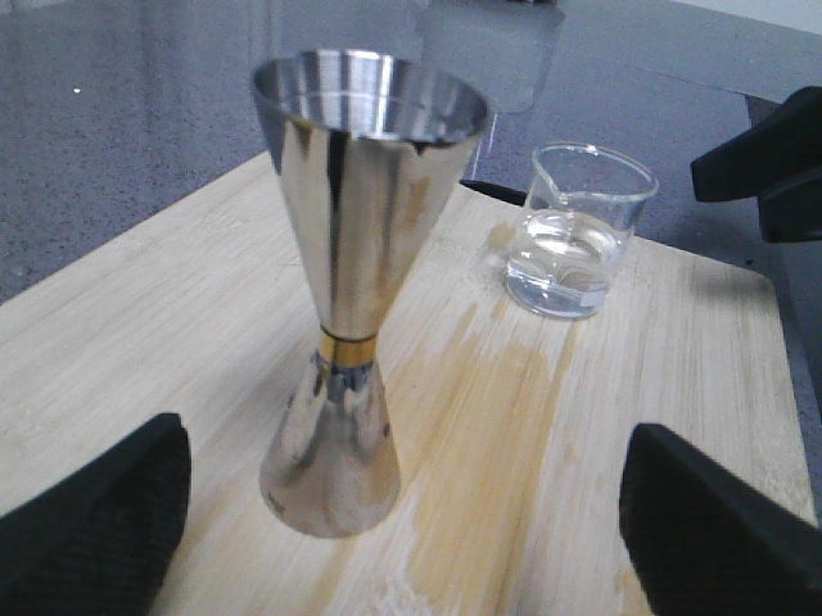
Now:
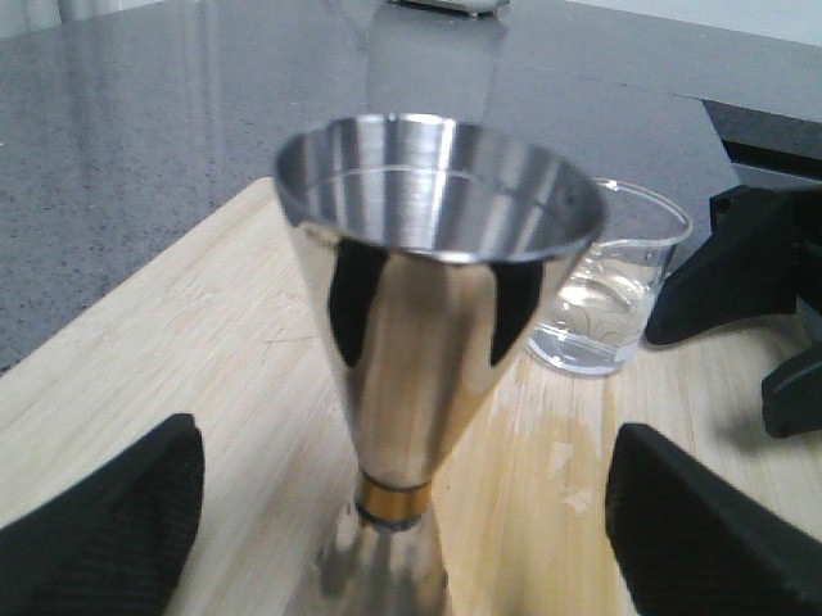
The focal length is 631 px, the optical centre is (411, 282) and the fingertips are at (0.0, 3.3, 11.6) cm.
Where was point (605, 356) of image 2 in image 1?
[572, 299]
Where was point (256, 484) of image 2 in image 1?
[258, 365]
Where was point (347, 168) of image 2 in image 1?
[310, 91]
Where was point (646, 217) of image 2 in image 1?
[616, 176]
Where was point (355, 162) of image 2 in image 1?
[316, 86]
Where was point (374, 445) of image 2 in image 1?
[327, 302]
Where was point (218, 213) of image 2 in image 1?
[255, 160]
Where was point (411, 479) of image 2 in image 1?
[356, 331]
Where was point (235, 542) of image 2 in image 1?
[234, 403]
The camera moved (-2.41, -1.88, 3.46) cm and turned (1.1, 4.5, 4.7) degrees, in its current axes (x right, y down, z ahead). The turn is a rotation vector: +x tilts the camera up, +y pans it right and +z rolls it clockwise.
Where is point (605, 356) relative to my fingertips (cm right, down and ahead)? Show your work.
Match in image 1: (572, 299)
Lens distortion: small
Without the rotation = (572, 299) rotated by (-1.1, -4.5, -4.7) degrees = (522, 300)
Parallax in x = 522 − 605 = -83 px
Pixels from centre = 522 − 411 = 111 px
Depth = (focal length × move right − pixels from centre × move ahead) ÷ parallax = (631 × (-2.41) − 111 × 3.46) ÷ (-83) = (-1520.71 − 384.06) ÷ (-83) = -1904.77 ÷ (-83) = 22.9 cm
Right of the camera = (x − centre x) × depth ÷ focal length = (605 − 411) × 22.9 ÷ 631 = 7.0 cm
Down from the camera = (y − centre y) × depth ÷ focal length = (356 − 282) × 22.9 ÷ 631 = 2.7 cm
Offset = (right, down, depth) − fingertips = (7.0, 2.7, 22.9) − (0.0, 3.3, 11.6) = (7.0, -0.6, 11.3) cm
Between the fingers? no
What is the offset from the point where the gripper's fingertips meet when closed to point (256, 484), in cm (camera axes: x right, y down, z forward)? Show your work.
Match in image 1: (258, 365)
Lens distortion: small
Without the rotation = (258, 365) rotated by (-1.1, -4.5, -4.7) degrees = (212, 394)
Parallax in y = 394 − 484 = -90 px
Pixels from centre = 394 − 282 = 112 px
Depth = (focal length × move down − pixels from centre × move ahead) ÷ parallax = (631 × (-1.88) − 112 × 3.46) ÷ (-90) = (-1186.28 − 387.52) ÷ (-90) = -1573.8 ÷ (-90) = 17.5 cm
Right of the camera = (x − centre x) × depth ÷ focal length = (256 − 411) × 17.5 ÷ 631 = -4.3 cm
Down from the camera = (y − centre y) × depth ÷ focal length = (484 − 282) × 17.5 ÷ 631 = 5.6 cm
Offset = (right, down, depth) − fingertips = (-4.3, 5.6, 17.5) − (0.0, 3.3, 11.6) = (-4.3, 2.3, 5.9) cm
Between the fingers? no
